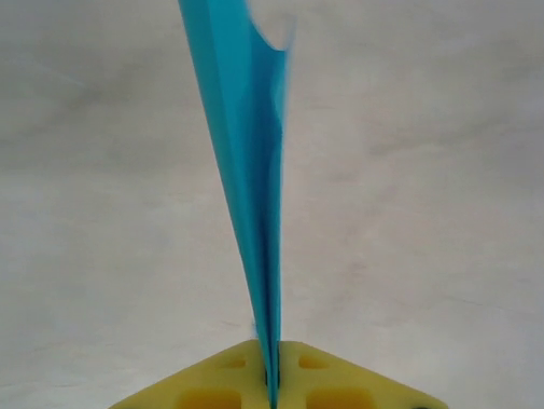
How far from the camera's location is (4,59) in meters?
0.208

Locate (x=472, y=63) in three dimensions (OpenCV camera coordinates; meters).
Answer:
(0.162, -0.114, 0.339)

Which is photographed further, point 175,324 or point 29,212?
point 175,324

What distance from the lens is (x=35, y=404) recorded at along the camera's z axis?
0.696 feet

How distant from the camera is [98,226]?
22.6 centimetres

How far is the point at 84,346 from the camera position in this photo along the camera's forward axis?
0.222m

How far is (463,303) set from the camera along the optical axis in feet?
1.093

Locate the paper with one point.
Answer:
(245, 160)

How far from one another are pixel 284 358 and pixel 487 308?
0.321m

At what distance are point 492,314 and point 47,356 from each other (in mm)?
325

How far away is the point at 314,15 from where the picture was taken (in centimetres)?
28.0

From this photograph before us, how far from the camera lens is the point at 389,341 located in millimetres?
303

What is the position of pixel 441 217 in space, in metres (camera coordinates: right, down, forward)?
(0.130, 0.010, 0.324)

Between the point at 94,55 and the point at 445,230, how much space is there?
270mm

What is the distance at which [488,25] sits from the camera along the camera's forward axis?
0.347 metres

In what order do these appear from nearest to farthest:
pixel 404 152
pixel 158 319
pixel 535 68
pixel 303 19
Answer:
pixel 158 319, pixel 303 19, pixel 404 152, pixel 535 68

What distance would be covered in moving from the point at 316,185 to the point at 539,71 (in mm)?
251

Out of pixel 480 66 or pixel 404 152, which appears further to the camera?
pixel 480 66
